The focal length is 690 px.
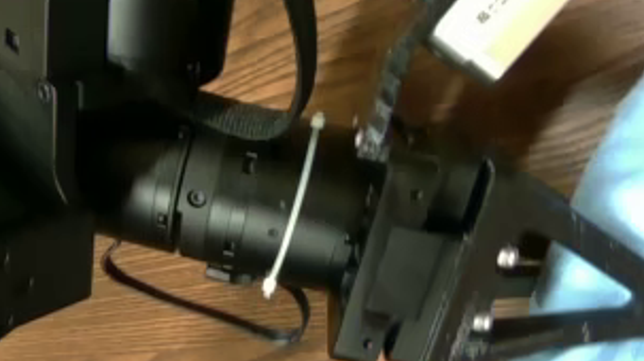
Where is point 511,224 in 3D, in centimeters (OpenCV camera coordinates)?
(4.9, 1.2, 19.7)

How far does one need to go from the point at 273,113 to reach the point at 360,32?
13.6 centimetres

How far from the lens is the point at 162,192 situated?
7.81 inches

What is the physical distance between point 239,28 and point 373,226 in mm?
209

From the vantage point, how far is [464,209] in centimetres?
20.0

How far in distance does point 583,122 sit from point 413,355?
0.128 metres

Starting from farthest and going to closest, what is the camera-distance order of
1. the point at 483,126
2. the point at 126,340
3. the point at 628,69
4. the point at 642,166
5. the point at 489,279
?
the point at 126,340, the point at 483,126, the point at 628,69, the point at 642,166, the point at 489,279

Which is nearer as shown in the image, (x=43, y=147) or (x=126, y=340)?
(x=43, y=147)

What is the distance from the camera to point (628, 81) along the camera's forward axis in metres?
0.272

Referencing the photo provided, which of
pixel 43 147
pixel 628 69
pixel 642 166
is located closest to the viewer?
pixel 43 147

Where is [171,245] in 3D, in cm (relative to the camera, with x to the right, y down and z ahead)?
(-4.6, 2.0, 20.7)

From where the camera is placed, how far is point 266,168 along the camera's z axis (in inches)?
7.92

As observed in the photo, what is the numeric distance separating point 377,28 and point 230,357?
185mm

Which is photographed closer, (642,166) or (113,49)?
(113,49)

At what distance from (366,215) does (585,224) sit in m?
0.061

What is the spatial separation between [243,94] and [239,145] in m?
0.172

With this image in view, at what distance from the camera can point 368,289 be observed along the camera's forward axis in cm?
19.5

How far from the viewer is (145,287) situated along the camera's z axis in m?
0.407

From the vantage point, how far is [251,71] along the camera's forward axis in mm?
367

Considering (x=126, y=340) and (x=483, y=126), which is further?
(x=126, y=340)

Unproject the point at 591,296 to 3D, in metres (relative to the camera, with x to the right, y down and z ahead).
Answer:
(0.080, 0.036, 0.227)

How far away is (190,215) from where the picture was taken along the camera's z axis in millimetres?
200

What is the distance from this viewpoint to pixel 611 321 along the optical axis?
213 mm
